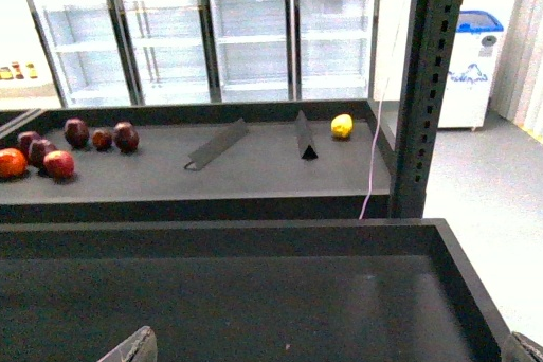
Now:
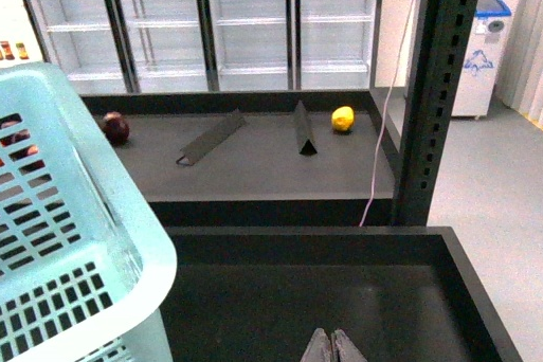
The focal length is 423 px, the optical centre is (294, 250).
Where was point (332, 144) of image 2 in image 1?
[333, 150]
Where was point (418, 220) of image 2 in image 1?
[413, 213]
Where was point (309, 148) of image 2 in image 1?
[310, 153]
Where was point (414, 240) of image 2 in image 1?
[410, 231]
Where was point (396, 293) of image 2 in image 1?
[394, 280]
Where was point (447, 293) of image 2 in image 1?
[441, 279]
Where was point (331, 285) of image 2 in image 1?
[333, 274]
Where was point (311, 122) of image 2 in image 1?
[312, 130]
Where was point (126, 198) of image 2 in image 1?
moved
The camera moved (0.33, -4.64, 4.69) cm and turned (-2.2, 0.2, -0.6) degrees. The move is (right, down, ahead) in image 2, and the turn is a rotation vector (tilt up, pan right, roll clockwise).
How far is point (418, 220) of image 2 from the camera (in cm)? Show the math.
In image 1: (413, 213)
Lens distortion: small
Corrected for the turn = (413, 213) rotated by (2.2, -0.2, 0.6) degrees = (412, 198)
Parallax in y = 198 - 220 = -22 px
Pixels from centre = 198 - 250 = -52 px
Depth = (focal length · move down - pixels from centre · move ahead) / parallax = (423 · (-4.64) - (-52) · 4.69) / (-22) = (-1962.72 - (-243.88)) / (-22) = -1718.84 / (-22) = 78.1 cm
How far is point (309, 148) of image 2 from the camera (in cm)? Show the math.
In image 1: (310, 153)
Lens distortion: small
Corrected for the turn = (310, 153) rotated by (2.2, -0.2, 0.6) degrees = (310, 136)
Parallax in y = 136 - 148 = -12 px
Pixels from centre = 136 - 250 = -114 px
Depth = (focal length · move down - pixels from centre · move ahead) / parallax = (423 · (-4.64) - (-114) · 4.69) / (-12) = (-1962.72 - (-534.66)) / (-12) = -1428.06 / (-12) = 119.0 cm
